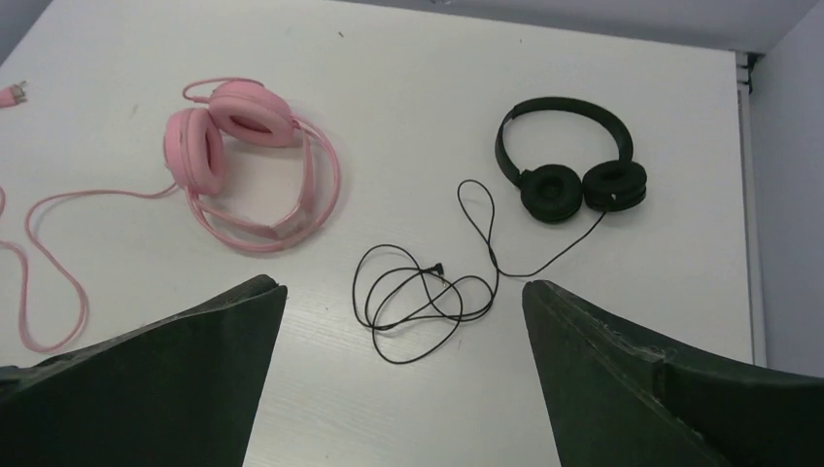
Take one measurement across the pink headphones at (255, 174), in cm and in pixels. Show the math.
Actual size ≈ 20.4 cm
Endpoints: (180, 111), (318, 226)
Apparent size = sqrt((318 - 180)^2 + (226 - 111)^2) = 180 px
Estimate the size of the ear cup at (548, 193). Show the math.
Actual size ≈ 6.7 cm
Endpoints: (521, 199), (581, 188)
Apparent size = sqrt((581 - 521)^2 + (199 - 188)^2) = 61 px
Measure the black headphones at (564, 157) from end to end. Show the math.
Actual size ≈ 16.7 cm
Endpoints: (501, 169), (633, 144)
Apparent size = sqrt((633 - 501)^2 + (169 - 144)^2) = 134 px
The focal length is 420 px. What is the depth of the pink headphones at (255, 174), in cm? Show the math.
Depth = focal length * actual size / apparent size = 420 * 20.4 / 180 = 47.6 cm
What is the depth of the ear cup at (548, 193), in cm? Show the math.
Depth = focal length * actual size / apparent size = 420 * 6.7 / 61 = 46.1 cm
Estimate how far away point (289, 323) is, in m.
0.478
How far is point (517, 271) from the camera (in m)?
0.486
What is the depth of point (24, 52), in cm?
67.2
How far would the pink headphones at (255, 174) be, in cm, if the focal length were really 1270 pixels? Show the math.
Depth = focal length * actual size / apparent size = 1270 * 20.4 / 180 = 143.9 cm
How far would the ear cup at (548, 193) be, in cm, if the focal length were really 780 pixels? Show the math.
Depth = focal length * actual size / apparent size = 780 * 6.7 / 61 = 85.7 cm
